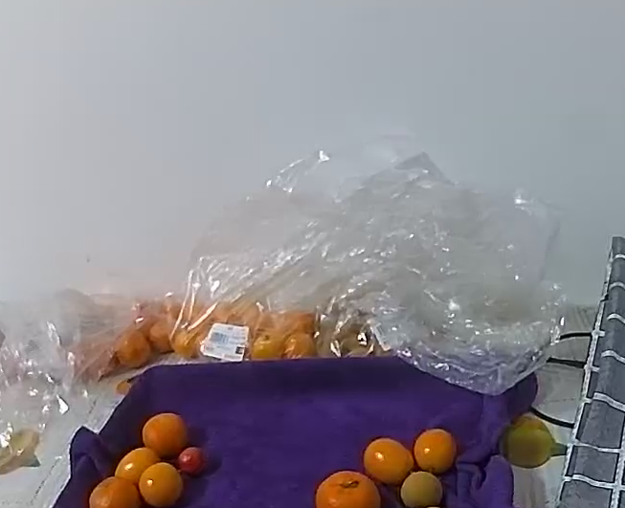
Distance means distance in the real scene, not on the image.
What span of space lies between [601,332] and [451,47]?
0.336 metres

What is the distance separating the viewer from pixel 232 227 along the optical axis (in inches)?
25.45

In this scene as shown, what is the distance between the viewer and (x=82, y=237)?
0.752 meters

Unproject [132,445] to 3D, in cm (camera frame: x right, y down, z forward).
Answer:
(-16.6, 15.6, 48.8)

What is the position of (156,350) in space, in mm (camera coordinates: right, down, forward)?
(-185, 103, 669)

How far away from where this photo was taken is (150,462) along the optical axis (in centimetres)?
43.6

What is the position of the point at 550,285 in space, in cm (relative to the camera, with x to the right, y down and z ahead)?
(19.5, 2.3, 45.9)

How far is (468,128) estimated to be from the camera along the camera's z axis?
0.616 m

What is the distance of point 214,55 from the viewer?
0.645 meters

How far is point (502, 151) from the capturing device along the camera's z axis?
0.616 metres

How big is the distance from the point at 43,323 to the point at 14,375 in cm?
6.3

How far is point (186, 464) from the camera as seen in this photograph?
44.1cm

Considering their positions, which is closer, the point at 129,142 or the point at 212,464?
the point at 212,464

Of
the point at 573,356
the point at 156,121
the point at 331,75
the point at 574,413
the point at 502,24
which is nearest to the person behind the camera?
the point at 574,413

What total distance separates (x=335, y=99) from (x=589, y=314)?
371 mm

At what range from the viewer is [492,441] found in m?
0.381

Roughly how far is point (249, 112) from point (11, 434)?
419 mm

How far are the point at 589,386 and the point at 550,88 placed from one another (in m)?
0.331

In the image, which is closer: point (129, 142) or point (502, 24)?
point (502, 24)

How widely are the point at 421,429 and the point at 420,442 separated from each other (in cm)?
4.9

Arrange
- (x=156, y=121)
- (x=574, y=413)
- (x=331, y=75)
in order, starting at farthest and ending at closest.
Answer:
(x=156, y=121) → (x=331, y=75) → (x=574, y=413)

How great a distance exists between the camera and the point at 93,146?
708 millimetres

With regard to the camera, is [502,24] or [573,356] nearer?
[573,356]
